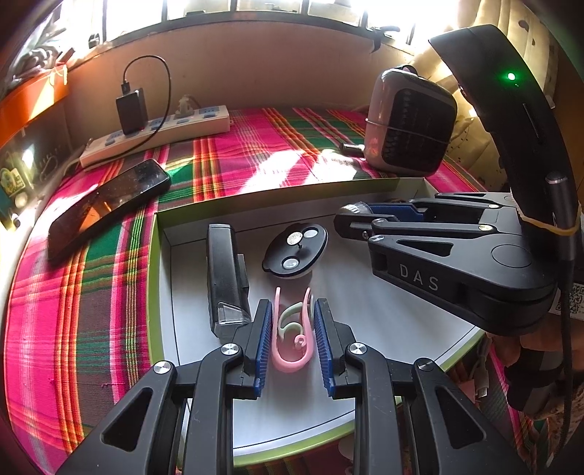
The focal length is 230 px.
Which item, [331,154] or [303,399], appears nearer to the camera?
[303,399]

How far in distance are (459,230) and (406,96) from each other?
190 millimetres

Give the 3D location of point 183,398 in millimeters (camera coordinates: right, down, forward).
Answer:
(-38, 53, 60)

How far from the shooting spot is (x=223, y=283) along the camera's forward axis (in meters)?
0.112

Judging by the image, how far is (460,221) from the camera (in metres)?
0.110

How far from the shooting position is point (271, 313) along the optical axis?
0.365 ft

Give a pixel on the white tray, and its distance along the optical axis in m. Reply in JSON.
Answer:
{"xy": [365, 329], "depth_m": 0.130}

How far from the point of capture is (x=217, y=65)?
0.310 metres

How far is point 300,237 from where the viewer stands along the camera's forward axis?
144 mm

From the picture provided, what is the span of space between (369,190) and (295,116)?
0.274m

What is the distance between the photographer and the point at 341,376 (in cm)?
6.6

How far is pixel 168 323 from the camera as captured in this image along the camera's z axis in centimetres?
10.9

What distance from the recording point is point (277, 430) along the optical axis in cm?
8.9

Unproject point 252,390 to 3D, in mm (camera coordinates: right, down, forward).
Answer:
(-13, 47, 63)

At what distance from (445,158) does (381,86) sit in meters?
0.276

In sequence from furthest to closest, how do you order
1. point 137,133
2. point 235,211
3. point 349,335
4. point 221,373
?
point 137,133 > point 235,211 > point 349,335 > point 221,373

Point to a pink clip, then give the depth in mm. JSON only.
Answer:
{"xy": [290, 360], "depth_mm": 102}

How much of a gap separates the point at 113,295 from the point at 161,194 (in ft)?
0.368

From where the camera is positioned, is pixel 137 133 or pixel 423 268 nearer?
pixel 423 268
